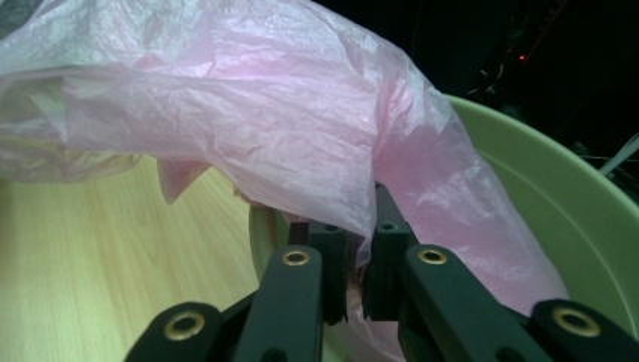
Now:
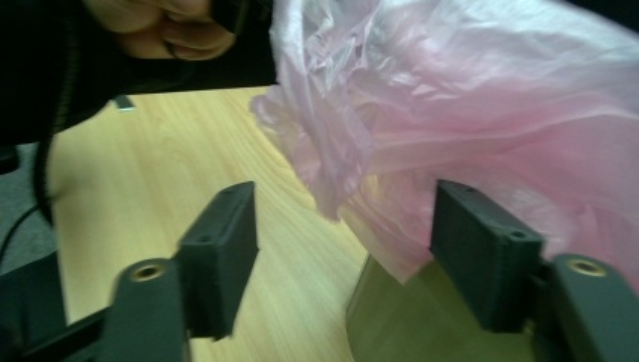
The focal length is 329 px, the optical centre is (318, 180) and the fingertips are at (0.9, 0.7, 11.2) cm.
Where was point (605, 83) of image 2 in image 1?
[297, 157]
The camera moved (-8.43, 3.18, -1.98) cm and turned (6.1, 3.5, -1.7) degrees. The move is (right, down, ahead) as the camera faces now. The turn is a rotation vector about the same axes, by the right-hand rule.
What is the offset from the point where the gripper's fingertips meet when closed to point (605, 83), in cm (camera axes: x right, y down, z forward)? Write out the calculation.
Match in image 1: (297, 157)
Lens distortion: small
With the camera's turn undone = (297, 157) rotated by (-6.1, -3.5, 1.7) degrees = (277, 191)
Disparity in x = 277 - 605 = -328 px
Pixels from centre = 277 - 318 = -41 px
Depth = (focal length * move right - pixels from centre * move ahead) / disparity = (329 * (-8.43) - (-41) * (-1.98)) / (-328) = (-2773.47 - 81.18) / (-328) = -2854.65 / (-328) = 8.7 cm
Right of the camera = (x - centre x) * depth / focal length = (605 - 318) * 8.7 / 329 = 7.6 cm
Down from the camera = (y - centre y) * depth / focal length = (83 - 180) * 8.7 / 329 = -2.6 cm
From the fingertips = (right, down, depth) - fingertips = (7.6, -2.6, 8.7) - (0.9, 0.7, 11.2) = (6.7, -3.3, -2.5) cm
Between the fingers? no
